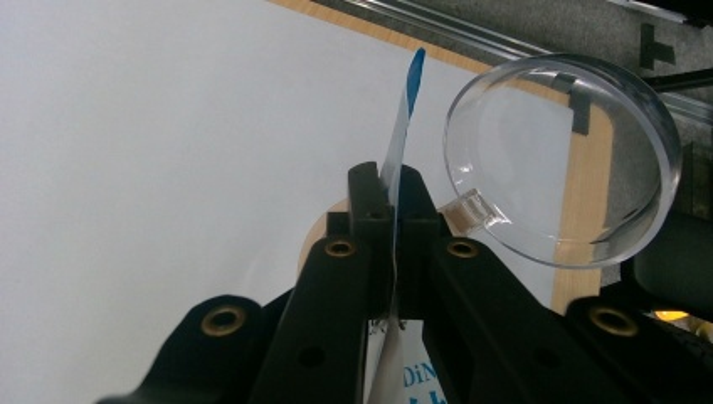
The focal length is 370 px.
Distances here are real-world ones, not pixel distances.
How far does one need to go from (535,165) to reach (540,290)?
102 millimetres

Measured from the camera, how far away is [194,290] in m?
0.240

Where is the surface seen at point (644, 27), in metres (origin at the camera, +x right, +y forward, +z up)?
(1.046, 1.312, 0.632)

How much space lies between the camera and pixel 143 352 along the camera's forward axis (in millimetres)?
225

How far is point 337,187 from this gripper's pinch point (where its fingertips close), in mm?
167

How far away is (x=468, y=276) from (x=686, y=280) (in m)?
0.382

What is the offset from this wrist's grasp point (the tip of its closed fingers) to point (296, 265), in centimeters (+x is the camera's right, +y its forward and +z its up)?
(-4.6, 14.5, -4.8)

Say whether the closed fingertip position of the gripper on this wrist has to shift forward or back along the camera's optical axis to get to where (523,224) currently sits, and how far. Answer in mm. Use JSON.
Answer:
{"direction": "forward", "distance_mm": 50}

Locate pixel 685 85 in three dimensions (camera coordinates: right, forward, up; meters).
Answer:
(1.026, 1.130, 0.366)

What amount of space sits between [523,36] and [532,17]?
0.095m

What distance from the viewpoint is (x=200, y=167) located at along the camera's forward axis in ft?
0.866

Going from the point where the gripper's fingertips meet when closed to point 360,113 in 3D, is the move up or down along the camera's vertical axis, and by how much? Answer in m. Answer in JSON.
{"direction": "up", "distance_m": 0.067}

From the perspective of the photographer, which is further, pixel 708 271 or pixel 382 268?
pixel 708 271

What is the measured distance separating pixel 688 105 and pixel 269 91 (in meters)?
1.521

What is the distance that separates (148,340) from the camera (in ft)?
0.747

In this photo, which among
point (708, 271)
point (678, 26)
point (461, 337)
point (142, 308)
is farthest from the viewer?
point (678, 26)

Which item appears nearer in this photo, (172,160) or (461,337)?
(461,337)

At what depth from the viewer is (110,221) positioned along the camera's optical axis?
245mm

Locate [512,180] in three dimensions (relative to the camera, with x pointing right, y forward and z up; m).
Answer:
(0.127, 0.298, 0.017)

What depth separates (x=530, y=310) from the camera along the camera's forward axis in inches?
2.36

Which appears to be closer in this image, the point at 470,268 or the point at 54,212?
the point at 470,268

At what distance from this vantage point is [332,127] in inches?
11.31

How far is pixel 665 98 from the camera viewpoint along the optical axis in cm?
120.9

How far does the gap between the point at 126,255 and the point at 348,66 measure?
0.716ft

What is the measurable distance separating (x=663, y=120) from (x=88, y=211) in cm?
30.4

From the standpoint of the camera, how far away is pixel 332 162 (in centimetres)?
27.9

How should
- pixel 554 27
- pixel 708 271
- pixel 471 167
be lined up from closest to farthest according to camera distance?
pixel 471 167 → pixel 708 271 → pixel 554 27
